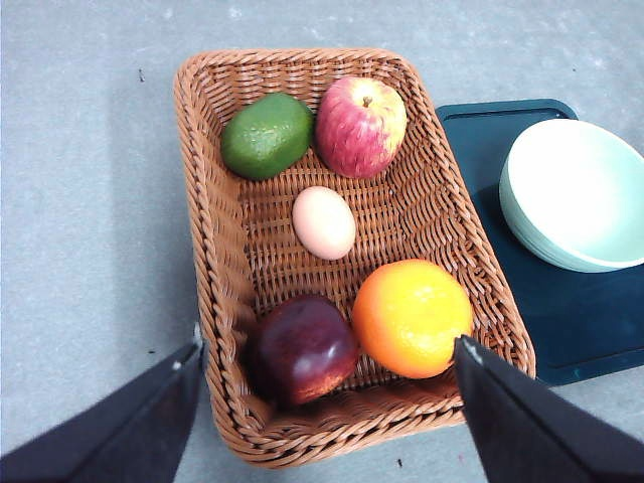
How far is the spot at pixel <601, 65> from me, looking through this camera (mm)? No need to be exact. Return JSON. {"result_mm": 533}
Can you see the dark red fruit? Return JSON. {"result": true}
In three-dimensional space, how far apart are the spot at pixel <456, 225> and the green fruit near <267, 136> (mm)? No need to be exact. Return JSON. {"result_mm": 154}
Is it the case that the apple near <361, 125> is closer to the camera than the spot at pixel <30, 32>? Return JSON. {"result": true}
